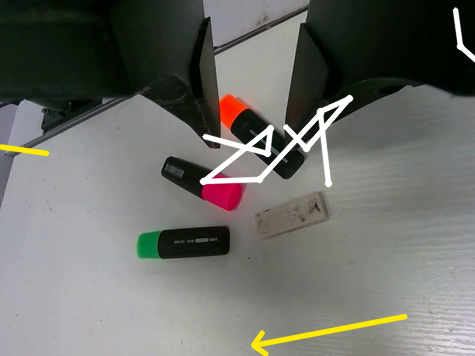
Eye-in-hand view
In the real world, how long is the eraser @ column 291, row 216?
about 56 millimetres
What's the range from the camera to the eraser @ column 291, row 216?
about 212 millimetres
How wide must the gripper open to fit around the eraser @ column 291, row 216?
about 21 millimetres
